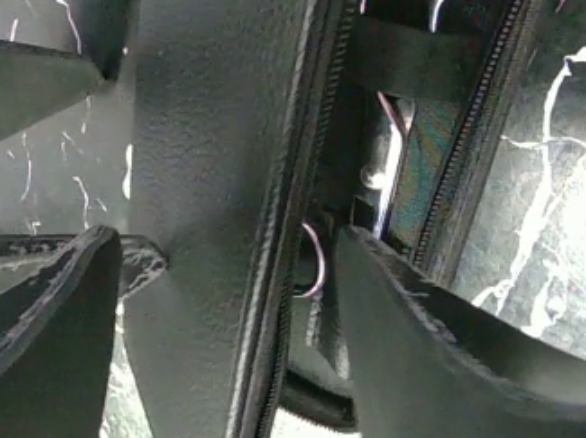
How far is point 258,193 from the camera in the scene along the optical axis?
0.153 metres

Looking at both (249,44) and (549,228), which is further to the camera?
(549,228)

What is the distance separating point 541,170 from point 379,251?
0.260 ft

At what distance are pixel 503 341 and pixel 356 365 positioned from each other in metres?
0.037

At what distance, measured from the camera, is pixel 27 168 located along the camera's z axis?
0.970 ft

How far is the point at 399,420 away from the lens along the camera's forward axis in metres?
0.091

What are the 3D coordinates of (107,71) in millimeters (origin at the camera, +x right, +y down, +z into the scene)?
(-67, -53, 246)

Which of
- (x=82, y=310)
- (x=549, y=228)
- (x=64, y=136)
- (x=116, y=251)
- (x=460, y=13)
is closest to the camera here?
(x=82, y=310)

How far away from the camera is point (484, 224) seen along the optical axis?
7.93 inches

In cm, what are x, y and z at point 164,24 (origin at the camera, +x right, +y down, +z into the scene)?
(-3.1, -4.8, 16.7)

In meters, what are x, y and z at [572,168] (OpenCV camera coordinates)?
(0.069, -0.013, 0.182)

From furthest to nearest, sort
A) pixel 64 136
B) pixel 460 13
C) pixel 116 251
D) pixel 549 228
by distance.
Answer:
1. pixel 64 136
2. pixel 549 228
3. pixel 460 13
4. pixel 116 251

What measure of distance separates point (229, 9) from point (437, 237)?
0.091 meters

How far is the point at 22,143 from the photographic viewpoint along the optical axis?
29.0 cm

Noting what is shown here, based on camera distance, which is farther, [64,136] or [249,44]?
[64,136]

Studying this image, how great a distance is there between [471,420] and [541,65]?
13.1cm

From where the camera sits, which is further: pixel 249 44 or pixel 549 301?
pixel 549 301

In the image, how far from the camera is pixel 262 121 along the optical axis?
147 millimetres

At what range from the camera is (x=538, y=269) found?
19.9 centimetres

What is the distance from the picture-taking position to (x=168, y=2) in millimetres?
163

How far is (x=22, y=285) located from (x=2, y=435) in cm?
3.7

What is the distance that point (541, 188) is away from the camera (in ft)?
0.617

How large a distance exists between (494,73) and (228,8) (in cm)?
6.7
